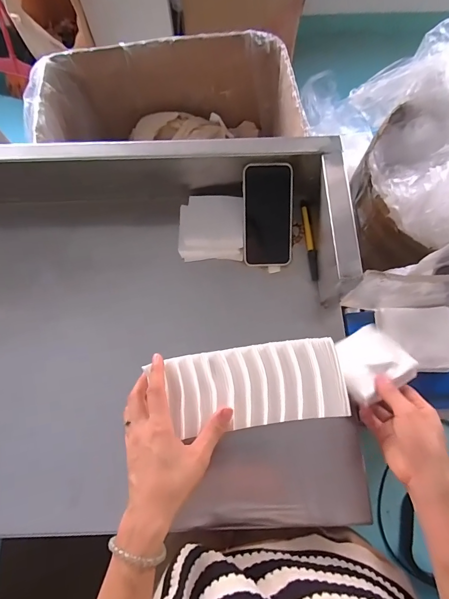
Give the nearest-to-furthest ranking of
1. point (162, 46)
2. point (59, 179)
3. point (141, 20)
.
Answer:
1. point (59, 179)
2. point (162, 46)
3. point (141, 20)

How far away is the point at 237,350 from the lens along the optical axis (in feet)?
1.416

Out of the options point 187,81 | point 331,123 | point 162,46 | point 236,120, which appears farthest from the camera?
point 331,123

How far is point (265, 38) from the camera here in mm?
852

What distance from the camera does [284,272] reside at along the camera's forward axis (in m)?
0.557

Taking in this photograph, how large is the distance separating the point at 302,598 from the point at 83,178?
2.018 feet

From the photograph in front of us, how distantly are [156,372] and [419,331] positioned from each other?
1.199 feet

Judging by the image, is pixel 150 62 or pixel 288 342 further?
pixel 150 62

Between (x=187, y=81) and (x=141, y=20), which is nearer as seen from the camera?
(x=187, y=81)

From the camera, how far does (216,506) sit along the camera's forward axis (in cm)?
49.5

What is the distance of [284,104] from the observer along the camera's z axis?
0.849m

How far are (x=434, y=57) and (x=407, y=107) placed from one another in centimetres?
11.6

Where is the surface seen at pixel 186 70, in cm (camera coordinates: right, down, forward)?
(-9.6, -58.5, 89.4)

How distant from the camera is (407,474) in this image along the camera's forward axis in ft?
1.256

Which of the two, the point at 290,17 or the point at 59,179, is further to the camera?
the point at 290,17

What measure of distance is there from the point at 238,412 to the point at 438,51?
3.502ft

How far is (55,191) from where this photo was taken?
0.569m

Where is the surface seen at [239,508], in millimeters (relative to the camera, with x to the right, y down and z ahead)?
(22, 299, 501)

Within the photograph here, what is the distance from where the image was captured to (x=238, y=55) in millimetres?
877

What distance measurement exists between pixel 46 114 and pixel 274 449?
2.703 feet

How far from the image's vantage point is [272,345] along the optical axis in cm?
43.2

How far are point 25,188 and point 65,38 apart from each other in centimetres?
152.7

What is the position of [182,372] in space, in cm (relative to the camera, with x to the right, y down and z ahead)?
(-5.1, 8.8, 42.1)
